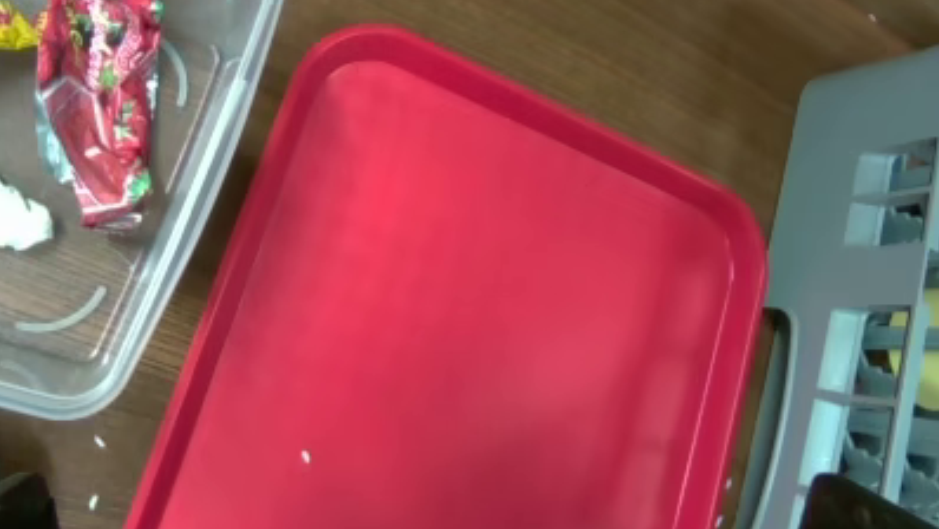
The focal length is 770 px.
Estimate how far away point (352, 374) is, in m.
0.372
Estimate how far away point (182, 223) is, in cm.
26.9
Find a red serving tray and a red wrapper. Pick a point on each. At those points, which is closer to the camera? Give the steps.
Red serving tray: pixel (430, 487), depth ~ 38.0 cm
Red wrapper: pixel (100, 20), depth ~ 33.0 cm
Depths: 33.0 < 38.0
Closer to the camera: red wrapper
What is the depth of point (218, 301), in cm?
34.7
